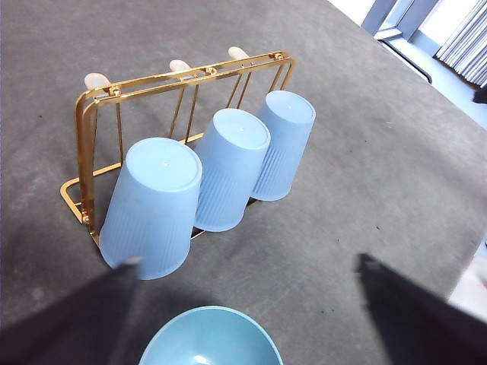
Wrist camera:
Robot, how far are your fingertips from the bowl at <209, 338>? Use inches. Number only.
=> 8.9
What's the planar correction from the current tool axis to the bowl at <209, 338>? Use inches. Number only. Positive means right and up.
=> -1.5, -6.8
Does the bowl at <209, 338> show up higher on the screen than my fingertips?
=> no
